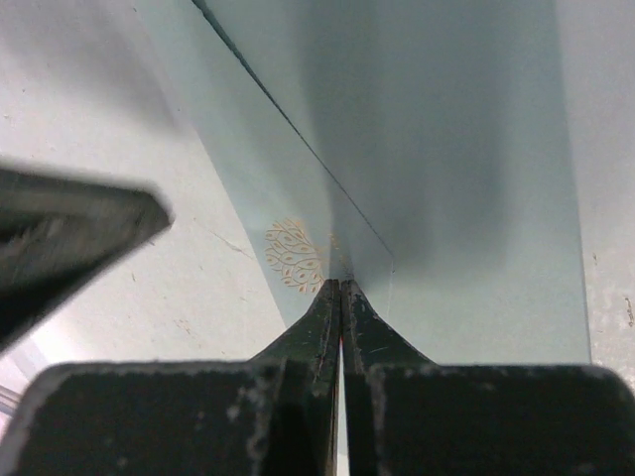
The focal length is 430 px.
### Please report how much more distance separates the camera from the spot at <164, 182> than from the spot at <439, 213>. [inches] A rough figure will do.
2 inches farther.

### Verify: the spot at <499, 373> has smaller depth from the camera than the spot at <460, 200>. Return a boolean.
True

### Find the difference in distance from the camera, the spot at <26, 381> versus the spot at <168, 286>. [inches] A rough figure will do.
Around 11 inches, I think.

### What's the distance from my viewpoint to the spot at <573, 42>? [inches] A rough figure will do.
Depth: 3 inches.

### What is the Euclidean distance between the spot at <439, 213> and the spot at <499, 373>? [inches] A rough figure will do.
Close to 3 inches.

